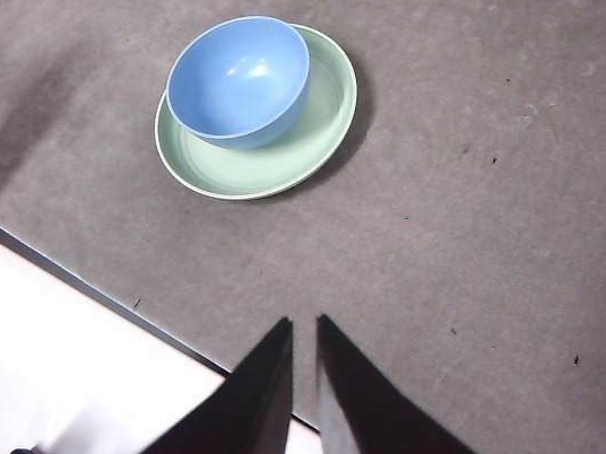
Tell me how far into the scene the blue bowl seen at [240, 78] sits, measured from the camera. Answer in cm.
About 49.3 cm
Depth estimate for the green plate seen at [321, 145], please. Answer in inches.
About 18.2 in
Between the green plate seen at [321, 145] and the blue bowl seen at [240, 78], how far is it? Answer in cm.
About 10.9 cm
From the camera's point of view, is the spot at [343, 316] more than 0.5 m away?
Nope
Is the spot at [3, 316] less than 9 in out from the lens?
Nope
